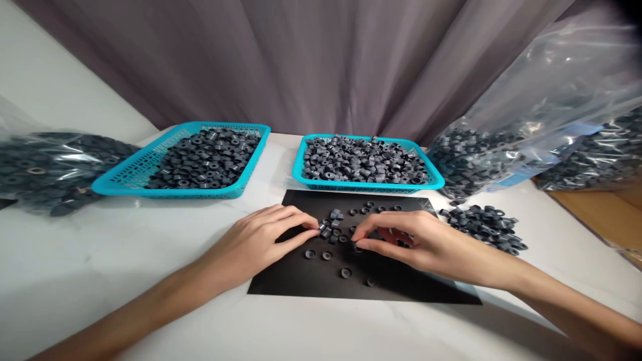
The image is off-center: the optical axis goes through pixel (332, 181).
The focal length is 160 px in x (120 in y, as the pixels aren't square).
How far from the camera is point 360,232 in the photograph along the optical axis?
0.189 metres

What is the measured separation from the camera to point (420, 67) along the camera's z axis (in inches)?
11.96

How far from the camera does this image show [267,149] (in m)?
0.422

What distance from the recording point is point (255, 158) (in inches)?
11.85

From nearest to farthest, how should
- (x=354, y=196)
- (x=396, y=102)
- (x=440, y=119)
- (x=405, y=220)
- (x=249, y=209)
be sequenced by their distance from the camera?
1. (x=405, y=220)
2. (x=249, y=209)
3. (x=354, y=196)
4. (x=396, y=102)
5. (x=440, y=119)

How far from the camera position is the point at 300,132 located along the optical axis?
0.481m

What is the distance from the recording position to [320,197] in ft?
1.060

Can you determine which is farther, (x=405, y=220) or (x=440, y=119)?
(x=440, y=119)

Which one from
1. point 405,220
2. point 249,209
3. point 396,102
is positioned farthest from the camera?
point 396,102

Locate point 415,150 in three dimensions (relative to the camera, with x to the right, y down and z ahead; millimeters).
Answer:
(201, -98, 385)

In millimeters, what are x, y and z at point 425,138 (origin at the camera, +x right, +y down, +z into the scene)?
(287, -175, 495)

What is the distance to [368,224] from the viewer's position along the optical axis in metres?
0.182

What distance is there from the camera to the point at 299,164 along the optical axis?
0.306 m

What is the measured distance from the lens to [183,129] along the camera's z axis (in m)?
0.376

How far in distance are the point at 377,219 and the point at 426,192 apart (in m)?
0.241

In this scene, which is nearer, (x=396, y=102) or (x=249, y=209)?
(x=249, y=209)

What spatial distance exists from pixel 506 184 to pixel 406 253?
34.7cm

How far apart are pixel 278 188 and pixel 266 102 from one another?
0.300 metres

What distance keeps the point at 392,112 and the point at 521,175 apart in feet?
1.040

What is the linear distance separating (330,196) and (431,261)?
0.209 m

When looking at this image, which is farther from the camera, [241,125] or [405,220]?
[241,125]

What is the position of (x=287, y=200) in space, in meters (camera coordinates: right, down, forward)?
(-0.087, 0.049, 0.306)

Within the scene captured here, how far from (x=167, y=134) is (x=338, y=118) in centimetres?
38.6
